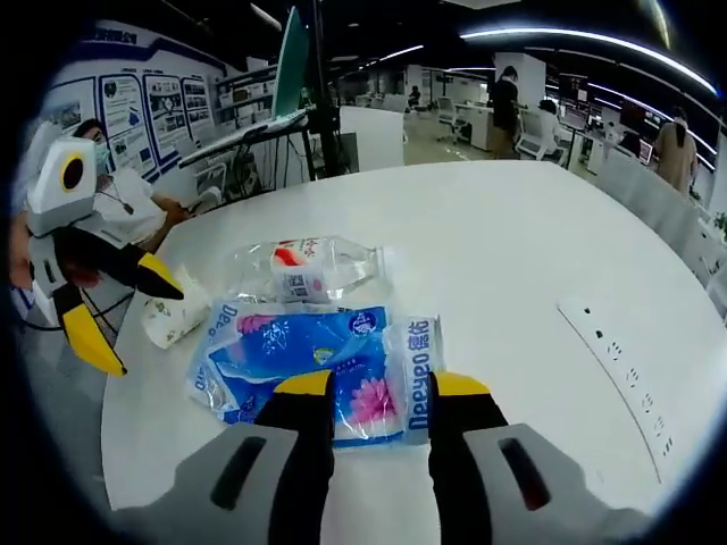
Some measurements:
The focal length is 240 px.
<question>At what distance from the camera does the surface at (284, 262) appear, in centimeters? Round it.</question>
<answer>Around 20 centimeters</answer>
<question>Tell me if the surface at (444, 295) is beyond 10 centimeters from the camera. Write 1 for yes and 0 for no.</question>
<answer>1</answer>
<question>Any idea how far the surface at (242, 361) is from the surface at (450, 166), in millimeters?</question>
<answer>Around 576 millimeters</answer>
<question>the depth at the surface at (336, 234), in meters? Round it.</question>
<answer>Around 0.33 meters</answer>
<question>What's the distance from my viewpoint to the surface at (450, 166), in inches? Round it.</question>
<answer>Around 21 inches</answer>
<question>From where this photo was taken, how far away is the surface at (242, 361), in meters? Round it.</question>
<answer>Around 0.14 meters</answer>
